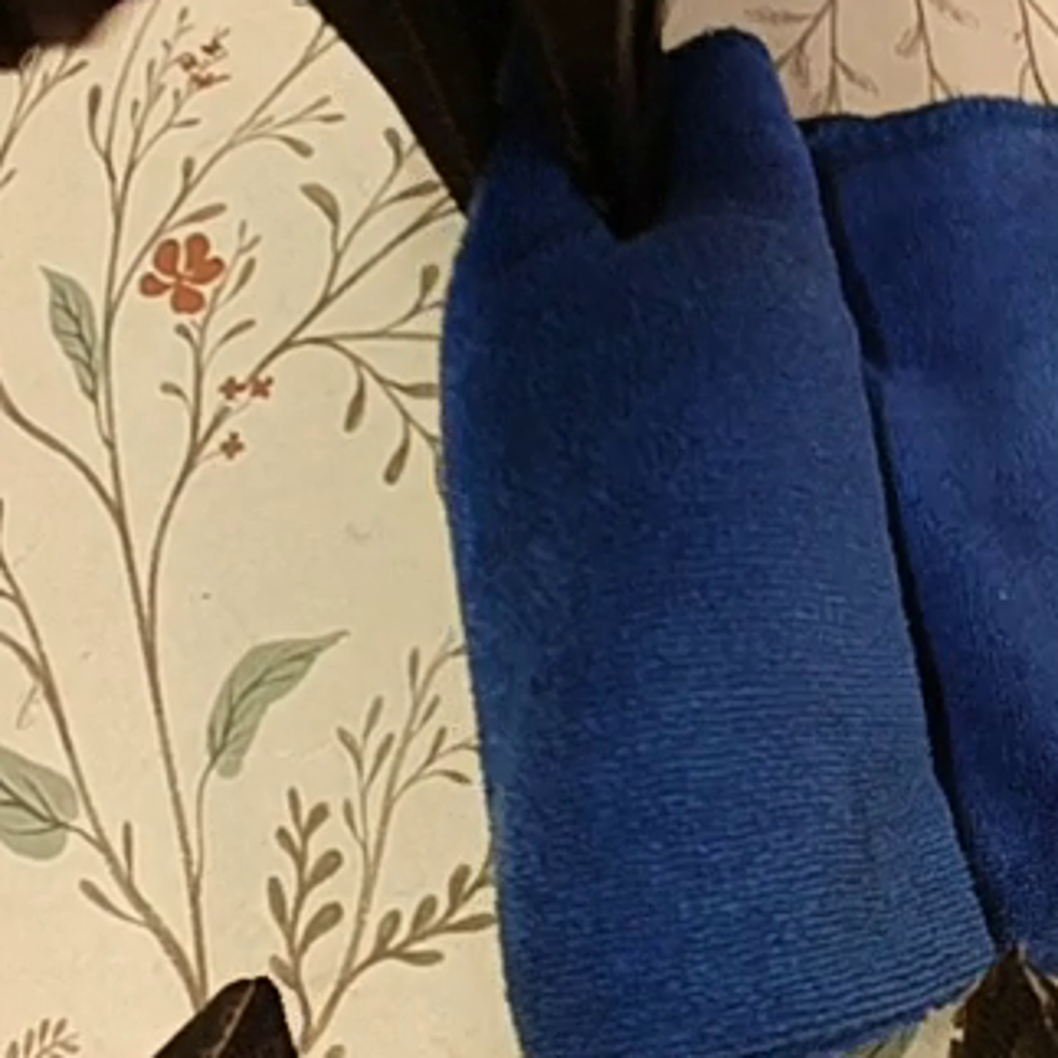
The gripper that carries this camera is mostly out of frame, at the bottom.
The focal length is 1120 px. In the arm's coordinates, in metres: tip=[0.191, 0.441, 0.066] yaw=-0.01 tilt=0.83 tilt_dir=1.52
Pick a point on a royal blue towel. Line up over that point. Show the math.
Royal blue towel: at (728, 869)
Going straight down, the gripper lands at: (625, 1024)
Offset right in the image ~ 0.010 m
Offset up in the image ~ 0.015 m
Image right, in the arm's axes = (cos(yaw), sin(yaw)) = (cos(-0.01), sin(-0.01)) = (1.000, -0.010)
Image up, in the arm's axes = (-sin(yaw), cos(yaw)) = (0.010, 1.000)
Move = offset right * image right + offset up * image up = 0.010 * (1.000, -0.010) + 0.015 * (0.010, 1.000) = (0.010, 0.015) m
New position = tip + move = (0.191, 0.441) + (0.010, 0.015) = (0.201, 0.456) m
Length of the move = sqrt(0.010**2 + 0.015**2) = 0.018 m
Lined up before the move (within 0.02 m)? 0.018 < 0.02, so yes
